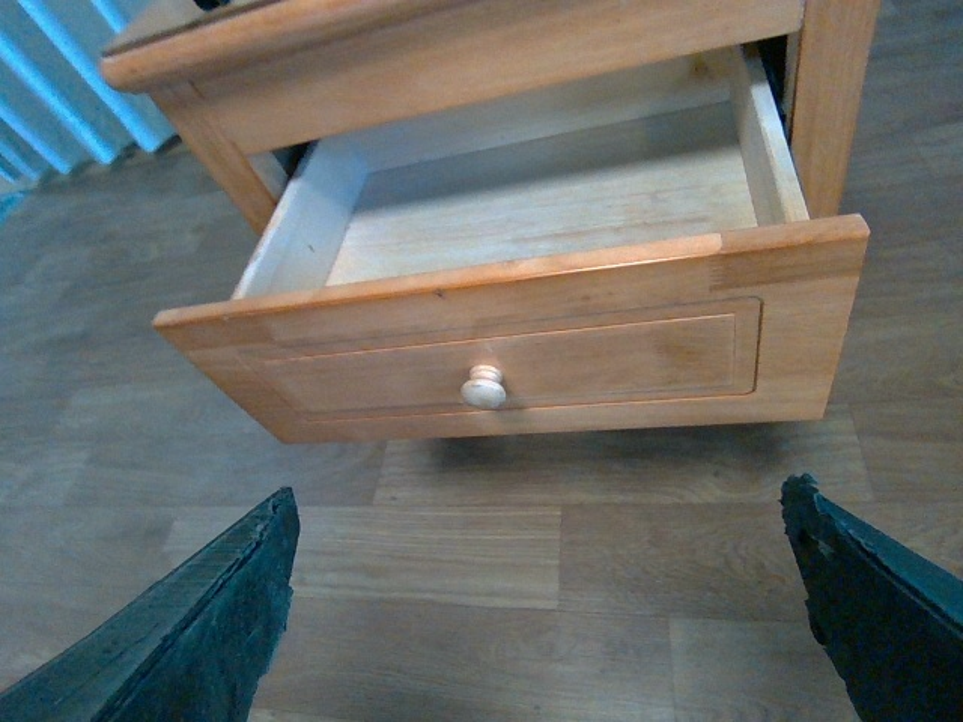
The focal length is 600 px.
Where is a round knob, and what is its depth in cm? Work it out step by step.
Location: (483, 391)
Edges: (483, 366), (483, 408)
Size in the image = 408 - 366 = 42 px
Physical size ≈ 2.3 cm
Distance = focal length · physical size / size in the image = 600 · 2.3 / 42 = 32.9 cm
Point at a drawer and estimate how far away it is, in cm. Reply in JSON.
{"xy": [429, 254], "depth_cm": 47.8}
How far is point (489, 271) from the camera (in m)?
0.283
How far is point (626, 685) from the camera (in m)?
0.520
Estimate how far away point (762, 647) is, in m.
0.505
